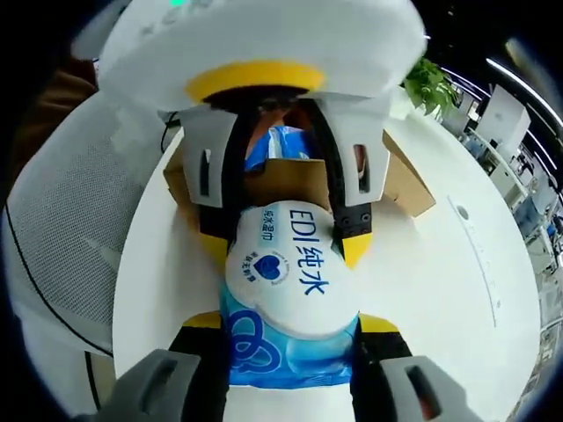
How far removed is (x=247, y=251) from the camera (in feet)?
0.34

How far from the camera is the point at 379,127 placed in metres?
0.07

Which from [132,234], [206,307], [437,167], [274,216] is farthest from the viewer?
[437,167]

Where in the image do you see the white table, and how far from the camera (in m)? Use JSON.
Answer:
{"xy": [440, 290], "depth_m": 0.174}

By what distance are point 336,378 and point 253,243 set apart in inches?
3.69

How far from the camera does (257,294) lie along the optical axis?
0.274 feet

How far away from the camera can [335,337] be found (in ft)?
0.24

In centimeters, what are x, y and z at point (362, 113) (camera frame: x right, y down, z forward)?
(3.1, -4.8, 6.3)

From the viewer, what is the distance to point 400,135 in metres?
0.41

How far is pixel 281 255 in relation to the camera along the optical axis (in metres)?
0.10

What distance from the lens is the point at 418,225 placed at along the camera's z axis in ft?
0.75

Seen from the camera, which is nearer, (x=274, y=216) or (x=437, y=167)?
(x=274, y=216)

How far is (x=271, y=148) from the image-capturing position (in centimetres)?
19.6

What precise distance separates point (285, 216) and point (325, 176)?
0.05 metres

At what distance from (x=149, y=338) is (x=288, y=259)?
0.556ft

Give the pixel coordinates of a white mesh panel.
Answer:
(79, 229)

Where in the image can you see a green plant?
(432, 88)

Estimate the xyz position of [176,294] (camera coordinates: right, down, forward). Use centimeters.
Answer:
(-11.4, 6.7, 15.2)

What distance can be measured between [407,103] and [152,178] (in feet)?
2.46

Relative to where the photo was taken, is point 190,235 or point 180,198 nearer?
point 180,198

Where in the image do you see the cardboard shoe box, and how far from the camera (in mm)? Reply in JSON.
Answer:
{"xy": [400, 185], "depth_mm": 159}
